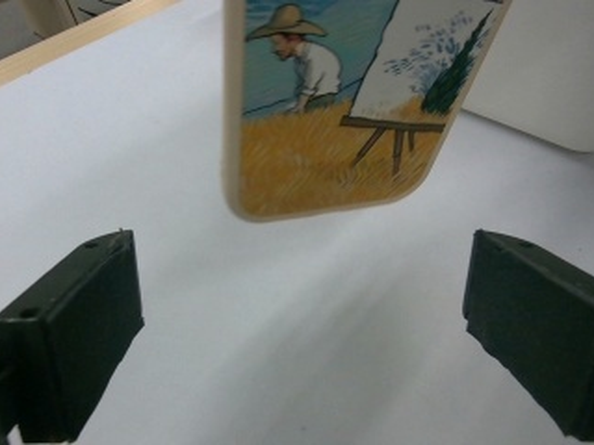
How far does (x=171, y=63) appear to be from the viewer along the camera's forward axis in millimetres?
337

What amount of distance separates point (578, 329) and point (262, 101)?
0.09 metres

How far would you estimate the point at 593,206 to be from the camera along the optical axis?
0.23 meters

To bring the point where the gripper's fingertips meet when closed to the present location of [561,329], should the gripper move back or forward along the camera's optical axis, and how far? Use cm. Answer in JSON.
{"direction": "back", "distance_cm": 4.5}

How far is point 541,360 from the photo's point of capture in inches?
2.92

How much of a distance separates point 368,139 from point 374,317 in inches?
3.55

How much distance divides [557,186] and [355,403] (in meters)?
0.17

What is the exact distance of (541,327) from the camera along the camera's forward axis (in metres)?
0.07

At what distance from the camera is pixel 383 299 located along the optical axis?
195mm

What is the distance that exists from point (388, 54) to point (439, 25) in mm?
16

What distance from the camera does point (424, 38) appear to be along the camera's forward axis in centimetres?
11.8

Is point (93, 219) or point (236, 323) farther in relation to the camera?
point (93, 219)

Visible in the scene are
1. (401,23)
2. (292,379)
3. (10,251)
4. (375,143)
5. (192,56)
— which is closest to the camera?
(401,23)

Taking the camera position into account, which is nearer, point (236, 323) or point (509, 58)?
point (236, 323)

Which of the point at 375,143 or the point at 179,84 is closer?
the point at 375,143

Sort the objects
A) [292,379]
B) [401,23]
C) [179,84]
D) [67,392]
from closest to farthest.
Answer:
[67,392] < [401,23] < [292,379] < [179,84]

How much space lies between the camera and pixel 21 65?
37.2 centimetres

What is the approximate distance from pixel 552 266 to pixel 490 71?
204 mm

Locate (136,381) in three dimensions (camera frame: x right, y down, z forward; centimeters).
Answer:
(-7.1, 7.0, 17.2)

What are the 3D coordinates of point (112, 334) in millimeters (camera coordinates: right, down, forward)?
(-36, 22, 75)

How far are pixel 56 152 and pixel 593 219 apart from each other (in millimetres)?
329

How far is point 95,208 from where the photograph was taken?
23.5 centimetres

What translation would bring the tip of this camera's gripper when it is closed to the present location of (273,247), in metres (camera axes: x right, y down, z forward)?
(-0.015, 0.006, 0.102)

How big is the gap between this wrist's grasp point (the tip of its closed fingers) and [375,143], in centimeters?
4.9

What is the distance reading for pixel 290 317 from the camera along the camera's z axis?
0.19m

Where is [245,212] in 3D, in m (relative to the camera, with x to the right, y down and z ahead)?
(-0.018, -0.004, 0.139)

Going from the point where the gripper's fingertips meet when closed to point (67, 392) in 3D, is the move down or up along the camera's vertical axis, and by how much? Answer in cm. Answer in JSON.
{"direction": "down", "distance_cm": 1.9}
